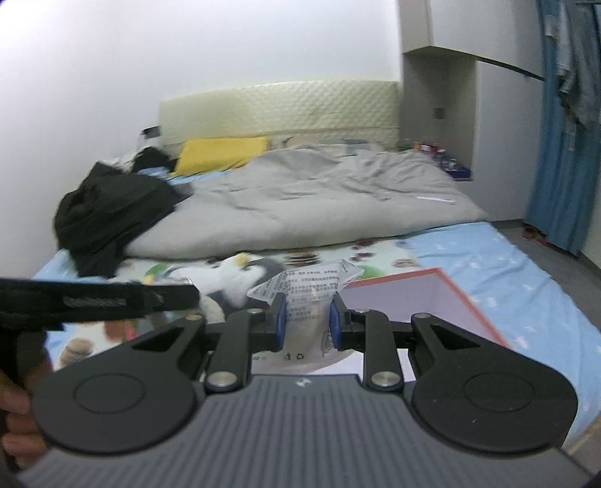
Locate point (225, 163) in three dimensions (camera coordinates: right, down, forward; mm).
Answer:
(-514, -454, 1712)

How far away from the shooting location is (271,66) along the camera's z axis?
1.803 metres

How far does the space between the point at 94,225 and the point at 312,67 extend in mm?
1792

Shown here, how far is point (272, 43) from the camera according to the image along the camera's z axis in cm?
172.4

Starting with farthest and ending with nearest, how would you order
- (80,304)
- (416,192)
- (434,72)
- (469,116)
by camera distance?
(434,72) > (469,116) > (416,192) > (80,304)

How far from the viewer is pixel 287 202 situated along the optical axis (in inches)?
35.33

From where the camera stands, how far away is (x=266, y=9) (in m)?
1.596

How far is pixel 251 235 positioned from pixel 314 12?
1.896 metres

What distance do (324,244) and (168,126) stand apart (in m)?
1.780

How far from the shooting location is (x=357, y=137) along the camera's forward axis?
194.3 cm

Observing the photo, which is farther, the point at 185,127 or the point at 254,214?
the point at 185,127

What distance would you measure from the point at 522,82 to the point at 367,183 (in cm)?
165.3

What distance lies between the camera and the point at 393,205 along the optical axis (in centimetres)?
86.1

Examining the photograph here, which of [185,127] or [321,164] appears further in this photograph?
[185,127]

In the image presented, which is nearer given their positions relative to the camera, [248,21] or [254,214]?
[254,214]

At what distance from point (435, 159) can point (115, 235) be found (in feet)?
6.434

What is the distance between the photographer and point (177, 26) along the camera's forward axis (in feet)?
5.212

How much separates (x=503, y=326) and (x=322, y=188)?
765mm

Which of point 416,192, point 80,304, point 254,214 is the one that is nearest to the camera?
point 80,304

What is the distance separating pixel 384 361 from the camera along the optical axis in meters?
0.064

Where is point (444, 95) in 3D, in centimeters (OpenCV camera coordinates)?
(110.8, -109.5, 181.3)

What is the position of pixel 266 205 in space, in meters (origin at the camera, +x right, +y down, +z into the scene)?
(-0.126, -0.094, 0.918)

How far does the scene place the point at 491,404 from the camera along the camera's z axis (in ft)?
0.132
